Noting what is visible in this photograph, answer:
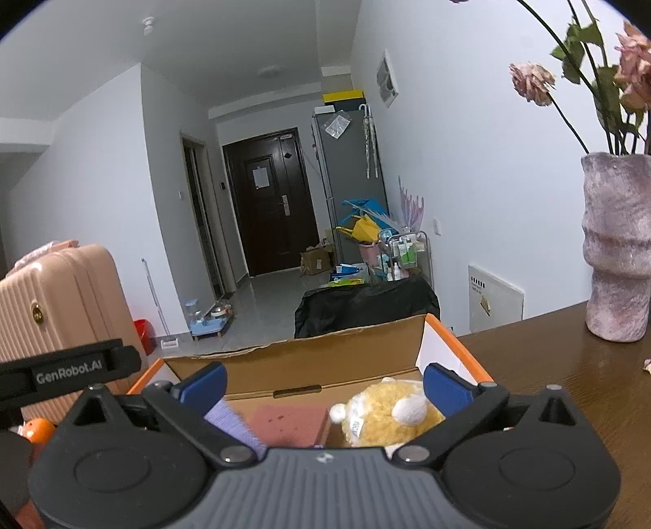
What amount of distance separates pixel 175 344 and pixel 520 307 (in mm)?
2683

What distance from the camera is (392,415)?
156 millimetres

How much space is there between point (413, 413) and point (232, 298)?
12.305 ft

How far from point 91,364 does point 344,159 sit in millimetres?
2765

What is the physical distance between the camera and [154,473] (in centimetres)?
4.4

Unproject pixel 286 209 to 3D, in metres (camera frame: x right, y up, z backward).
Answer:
(-0.601, 1.264, -4.394)

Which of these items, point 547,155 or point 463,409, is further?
point 547,155

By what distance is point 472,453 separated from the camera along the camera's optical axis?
0.052 meters

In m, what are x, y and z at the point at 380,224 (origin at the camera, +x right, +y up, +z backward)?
(0.419, 0.545, -2.299)

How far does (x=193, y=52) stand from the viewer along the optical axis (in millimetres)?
1981

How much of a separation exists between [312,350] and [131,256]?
2646mm

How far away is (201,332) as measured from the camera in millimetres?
2554

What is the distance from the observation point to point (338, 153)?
2.544 m

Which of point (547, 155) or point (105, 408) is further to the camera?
point (547, 155)

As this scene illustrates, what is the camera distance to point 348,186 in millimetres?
2639

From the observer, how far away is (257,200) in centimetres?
433.3

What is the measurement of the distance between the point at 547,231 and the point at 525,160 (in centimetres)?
21.6

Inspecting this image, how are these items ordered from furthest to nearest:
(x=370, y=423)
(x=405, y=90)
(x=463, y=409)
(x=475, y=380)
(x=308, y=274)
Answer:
1. (x=308, y=274)
2. (x=405, y=90)
3. (x=475, y=380)
4. (x=370, y=423)
5. (x=463, y=409)

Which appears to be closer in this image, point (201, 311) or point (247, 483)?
point (247, 483)

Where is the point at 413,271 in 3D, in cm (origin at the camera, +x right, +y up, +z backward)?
(53.6, 13.9, -181.2)

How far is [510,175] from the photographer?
2.529ft

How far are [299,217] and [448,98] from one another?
3.589 m

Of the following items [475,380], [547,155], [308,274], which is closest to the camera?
[475,380]
